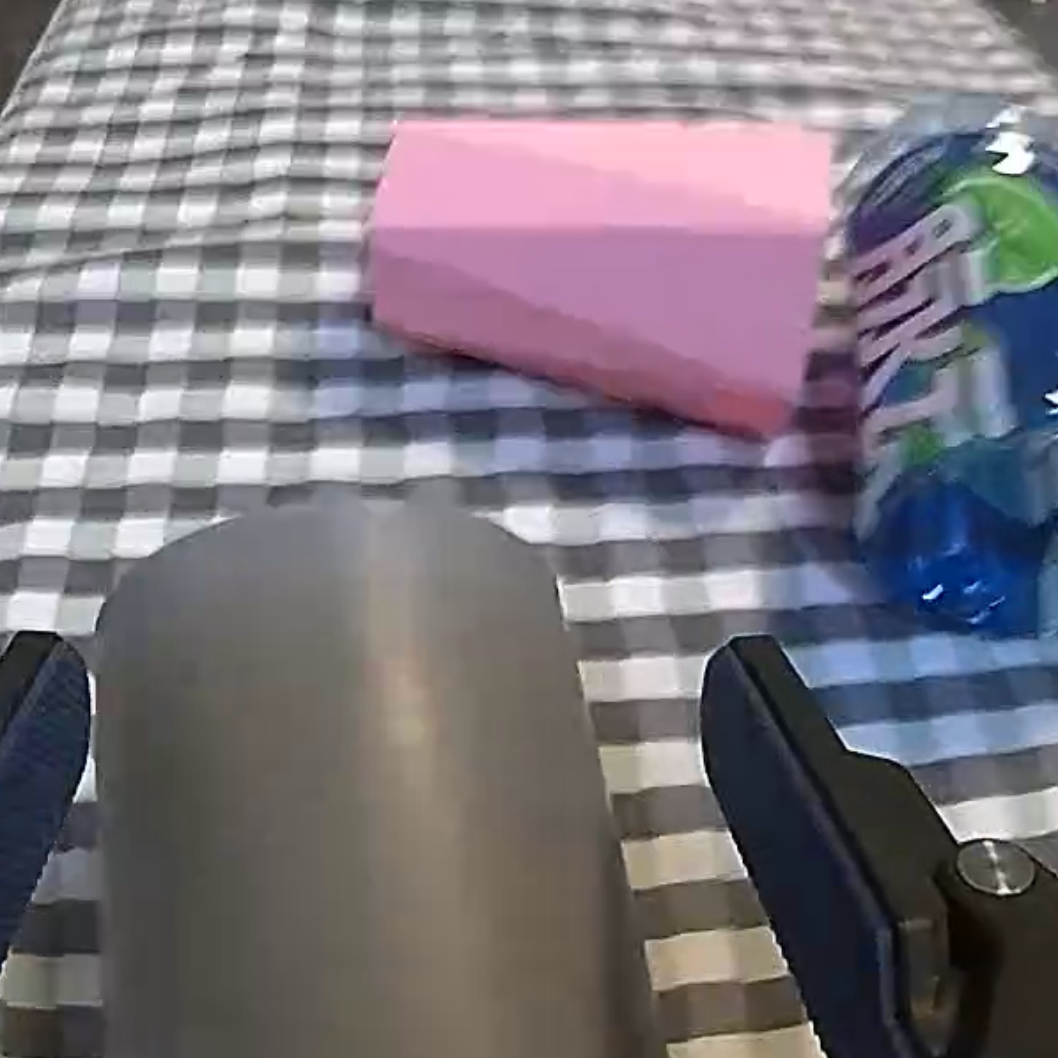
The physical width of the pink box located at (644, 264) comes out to 0.056 m.
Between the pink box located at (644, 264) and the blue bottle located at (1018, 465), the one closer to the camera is the blue bottle.
